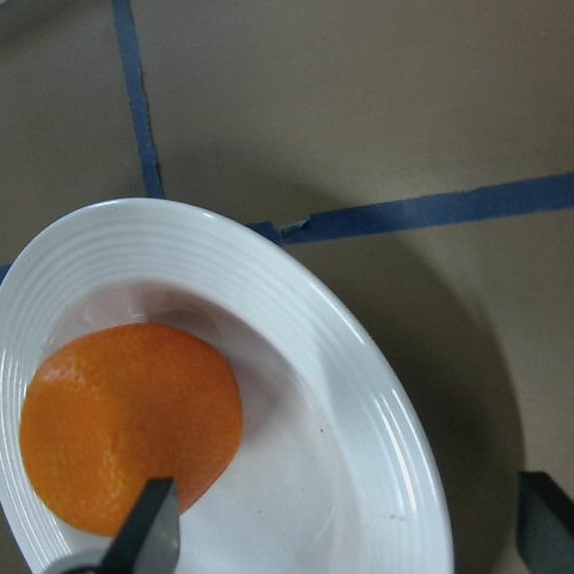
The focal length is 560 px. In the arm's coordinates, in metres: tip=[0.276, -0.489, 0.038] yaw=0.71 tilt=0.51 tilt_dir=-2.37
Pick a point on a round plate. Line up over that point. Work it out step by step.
Round plate: at (330, 484)
Spot straight below the gripper: (367, 462)
Offset right in the image ≈ -0.022 m
Offset up in the image ≈ -0.021 m
Image right, in the arm's axes = (cos(yaw), sin(yaw)) = (cos(0.71), sin(0.71)) = (0.758, 0.652)
Image up, in the arm's axes = (-sin(yaw), cos(yaw)) = (-0.652, 0.758)
Move = offset right * image right + offset up * image up = -0.022 * (0.758, 0.652) + (-0.021) * (-0.652, 0.758) = (-0.003, -0.030) m
Target = tip + move = (0.276, -0.489) + (-0.003, -0.030) = (0.273, -0.519) m
Length of the move = sqrt((-0.003)^2 + (-0.030)^2) = 0.030 m
Lined up before moving (within 0.02 m)? 0.030 >= 0.02, so no
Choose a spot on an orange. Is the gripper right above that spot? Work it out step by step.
Orange: at (130, 405)
Spot straight below the gripper: (367, 462)
Offset right in the image ≈ -0.066 m
Offset up in the image ≈ 0.020 m
Image right, in the arm's axes = (cos(yaw), sin(yaw)) = (cos(0.71), sin(0.71)) = (0.758, 0.652)
Image up, in the arm's axes = (-sin(yaw), cos(yaw)) = (-0.652, 0.758)
Move = offset right * image right + offset up * image up = -0.066 * (0.758, 0.652) + 0.020 * (-0.652, 0.758) = (-0.063, -0.028) m
Target = tip + move = (0.276, -0.489) + (-0.063, -0.028) = (0.213, -0.517) m
Length of the move = sqrt((-0.063)^2 + (-0.028)^2) = 0.069 m
Lined up (within 0.02 m)? 0.069 >= 0.02, so no
